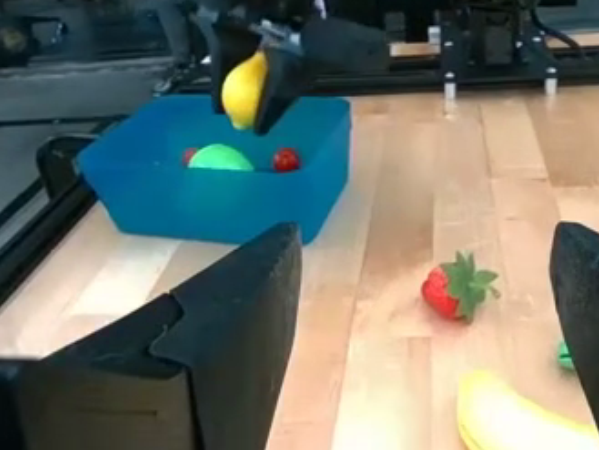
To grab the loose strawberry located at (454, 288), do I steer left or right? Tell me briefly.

Looks like right.

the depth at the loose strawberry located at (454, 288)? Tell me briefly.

Somewhere near 33.1 centimeters.

